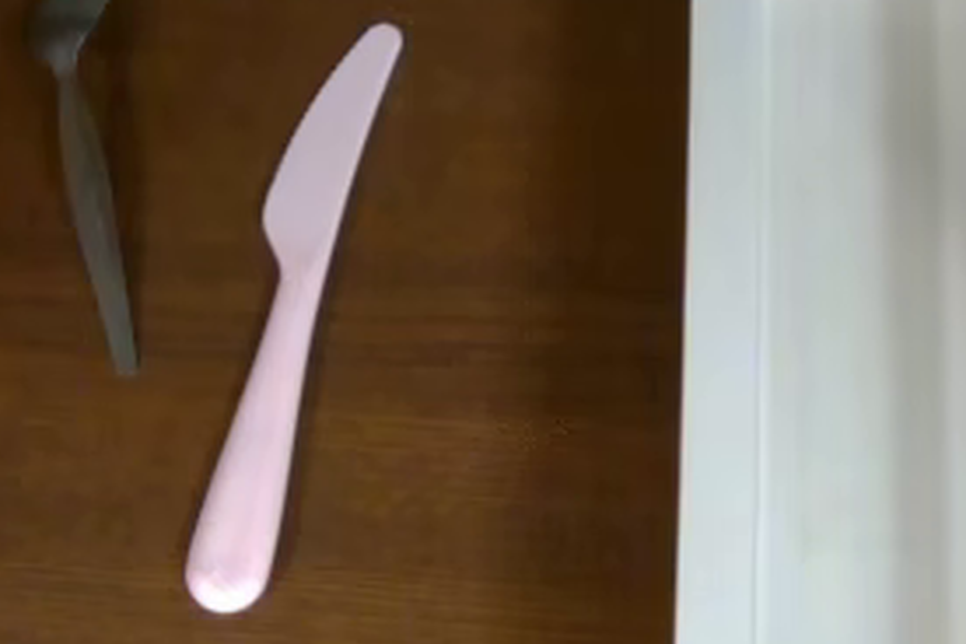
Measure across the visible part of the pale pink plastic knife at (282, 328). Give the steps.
Actual size: about 16.6 cm
Opposite edges: (212, 610), (353, 43)
Size in pixels = sqrt((353 - 212)^2 + (610 - 43)^2) = 584 px
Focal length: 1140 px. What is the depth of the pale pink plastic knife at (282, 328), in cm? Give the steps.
Distance from the camera = focal length * actual size / size in pixels = 1140 * 16.6 / 584 = 32.4 cm
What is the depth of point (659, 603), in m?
0.302
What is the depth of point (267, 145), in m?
0.327
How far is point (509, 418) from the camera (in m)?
0.311
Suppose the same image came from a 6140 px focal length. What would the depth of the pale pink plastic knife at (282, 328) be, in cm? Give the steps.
Distance from the camera = focal length * actual size / size in pixels = 6140 * 16.6 / 584 = 174.5 cm
